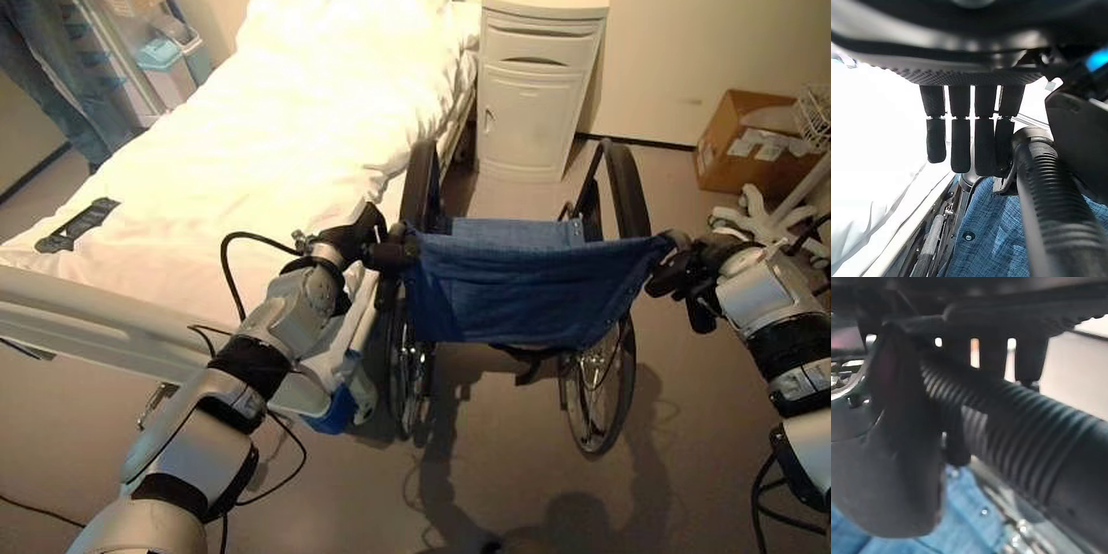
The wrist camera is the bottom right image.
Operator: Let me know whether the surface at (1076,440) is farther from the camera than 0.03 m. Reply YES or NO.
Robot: YES
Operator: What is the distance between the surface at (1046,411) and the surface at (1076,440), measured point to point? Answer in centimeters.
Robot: Looks like 1.1 cm.
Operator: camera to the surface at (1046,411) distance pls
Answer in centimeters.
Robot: 6.8 cm, roughly.
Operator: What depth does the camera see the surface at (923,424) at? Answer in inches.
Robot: It's roughly 3.2 in from the lens.
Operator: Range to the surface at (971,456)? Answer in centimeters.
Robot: Its depth is about 8.7 cm.
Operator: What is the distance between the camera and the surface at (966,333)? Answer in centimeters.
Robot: I'd estimate 8.9 cm.
